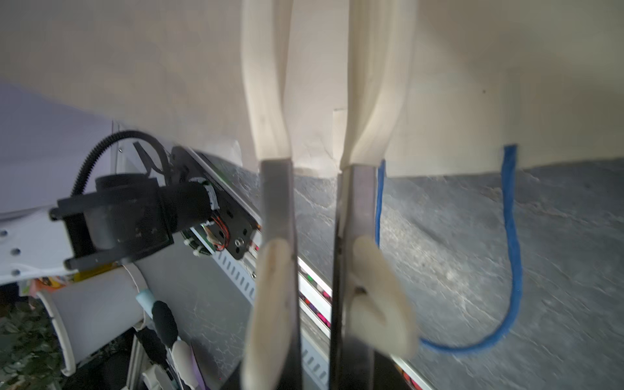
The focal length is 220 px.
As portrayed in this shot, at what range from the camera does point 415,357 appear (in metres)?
0.222

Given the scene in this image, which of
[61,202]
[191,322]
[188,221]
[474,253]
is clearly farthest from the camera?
[191,322]

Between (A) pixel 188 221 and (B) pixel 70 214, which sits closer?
(B) pixel 70 214

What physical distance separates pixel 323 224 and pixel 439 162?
130mm

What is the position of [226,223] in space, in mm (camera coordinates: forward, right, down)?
(323, -132, 50)

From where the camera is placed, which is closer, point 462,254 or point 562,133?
point 562,133

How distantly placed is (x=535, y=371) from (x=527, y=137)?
17.3 centimetres

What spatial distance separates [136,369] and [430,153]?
2.853ft

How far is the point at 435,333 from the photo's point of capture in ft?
0.682

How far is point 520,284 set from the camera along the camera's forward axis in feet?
0.557

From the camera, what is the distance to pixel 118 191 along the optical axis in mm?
216

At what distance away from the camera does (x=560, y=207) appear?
151 millimetres

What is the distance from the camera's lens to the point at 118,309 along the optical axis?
0.472 metres

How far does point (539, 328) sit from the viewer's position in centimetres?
16.8

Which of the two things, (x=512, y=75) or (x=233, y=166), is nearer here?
(x=512, y=75)

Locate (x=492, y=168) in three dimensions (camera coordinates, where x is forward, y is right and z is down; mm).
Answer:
(165, 134, -13)

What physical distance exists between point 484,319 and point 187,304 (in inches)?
19.27

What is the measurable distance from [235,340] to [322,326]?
193mm

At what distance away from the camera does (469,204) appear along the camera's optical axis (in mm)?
177

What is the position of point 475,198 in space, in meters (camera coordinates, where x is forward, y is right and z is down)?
(0.174, 0.127, 0.008)

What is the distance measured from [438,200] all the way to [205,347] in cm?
49.2

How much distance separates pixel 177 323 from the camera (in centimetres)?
47.1

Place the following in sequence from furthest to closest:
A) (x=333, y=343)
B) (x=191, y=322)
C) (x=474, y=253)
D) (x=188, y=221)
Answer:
(x=191, y=322) → (x=188, y=221) → (x=474, y=253) → (x=333, y=343)
